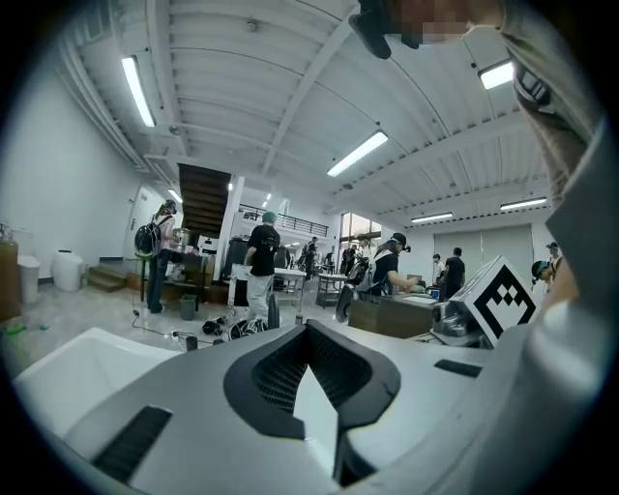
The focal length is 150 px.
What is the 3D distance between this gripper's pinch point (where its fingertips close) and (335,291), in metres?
3.686

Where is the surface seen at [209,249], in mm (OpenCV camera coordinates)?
(-2363, 42, 3039)

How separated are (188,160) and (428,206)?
18.685ft

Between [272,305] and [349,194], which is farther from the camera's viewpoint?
[349,194]

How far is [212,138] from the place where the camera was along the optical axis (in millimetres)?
1918

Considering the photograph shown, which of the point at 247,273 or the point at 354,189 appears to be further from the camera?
the point at 354,189

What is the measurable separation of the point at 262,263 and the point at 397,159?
2684mm

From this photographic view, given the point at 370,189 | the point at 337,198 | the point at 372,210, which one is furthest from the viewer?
the point at 372,210

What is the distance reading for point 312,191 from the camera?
3406 mm

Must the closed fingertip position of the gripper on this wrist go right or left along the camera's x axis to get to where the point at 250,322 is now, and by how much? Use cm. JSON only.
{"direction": "left", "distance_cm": 62.8}

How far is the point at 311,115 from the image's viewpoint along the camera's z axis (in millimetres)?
1531

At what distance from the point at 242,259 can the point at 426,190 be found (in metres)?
4.335

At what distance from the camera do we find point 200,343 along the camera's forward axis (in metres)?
1.137

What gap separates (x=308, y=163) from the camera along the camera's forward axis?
2.483 m

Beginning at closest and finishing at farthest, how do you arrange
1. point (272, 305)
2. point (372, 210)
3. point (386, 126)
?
1. point (272, 305)
2. point (386, 126)
3. point (372, 210)

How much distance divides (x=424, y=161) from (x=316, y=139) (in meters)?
1.682

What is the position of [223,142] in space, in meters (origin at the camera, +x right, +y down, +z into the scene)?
(-1.535, -1.887, 2.046)

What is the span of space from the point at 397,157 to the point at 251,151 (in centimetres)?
258.3

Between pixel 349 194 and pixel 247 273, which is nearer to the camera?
pixel 247 273

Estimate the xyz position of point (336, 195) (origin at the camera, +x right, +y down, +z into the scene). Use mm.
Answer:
(676, -1365, 3641)

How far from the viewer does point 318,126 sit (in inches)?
66.97

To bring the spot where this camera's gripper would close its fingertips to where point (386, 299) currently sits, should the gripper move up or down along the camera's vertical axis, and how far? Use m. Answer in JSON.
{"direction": "down", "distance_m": 0.378}

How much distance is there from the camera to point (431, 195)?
9.210 ft

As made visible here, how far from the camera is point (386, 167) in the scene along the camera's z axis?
2266 mm

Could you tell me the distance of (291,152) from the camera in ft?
7.600

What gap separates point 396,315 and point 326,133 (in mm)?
2419

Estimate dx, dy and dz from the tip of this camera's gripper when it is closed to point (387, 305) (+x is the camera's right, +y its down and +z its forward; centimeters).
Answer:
(63.8, 43.2, 98.2)
